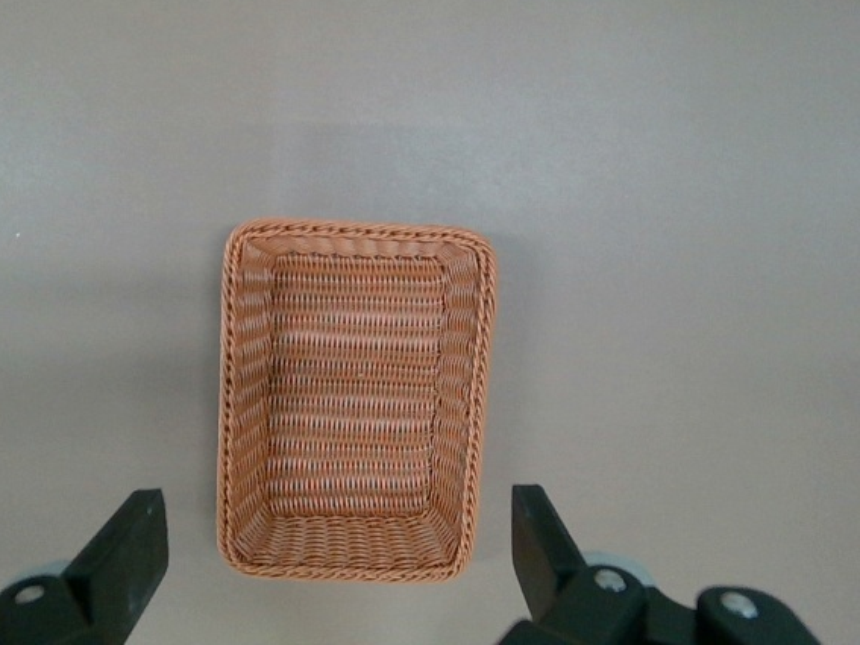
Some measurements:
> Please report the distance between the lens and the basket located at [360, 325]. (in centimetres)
roughly 58.8 cm
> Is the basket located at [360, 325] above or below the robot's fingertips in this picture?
above
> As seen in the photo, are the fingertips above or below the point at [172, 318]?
below
